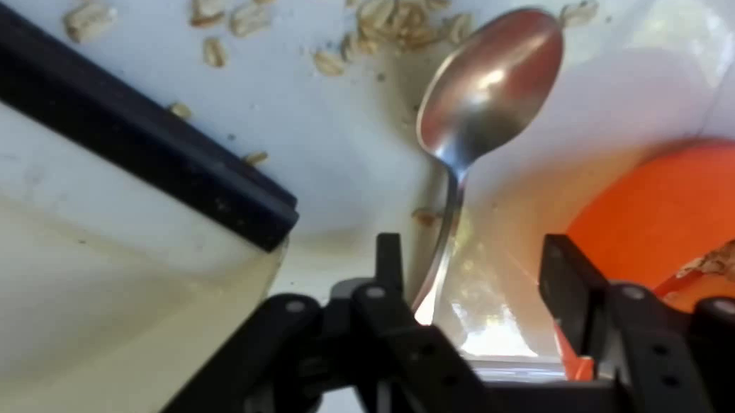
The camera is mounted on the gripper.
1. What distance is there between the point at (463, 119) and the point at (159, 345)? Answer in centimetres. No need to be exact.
12 cm
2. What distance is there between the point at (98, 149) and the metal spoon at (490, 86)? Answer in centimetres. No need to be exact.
10 cm
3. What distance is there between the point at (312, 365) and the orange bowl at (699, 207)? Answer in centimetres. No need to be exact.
12 cm
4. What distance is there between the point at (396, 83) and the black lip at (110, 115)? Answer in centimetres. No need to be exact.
7 cm
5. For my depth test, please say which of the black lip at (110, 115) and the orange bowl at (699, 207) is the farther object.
The orange bowl
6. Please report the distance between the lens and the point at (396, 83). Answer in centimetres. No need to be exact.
14 cm
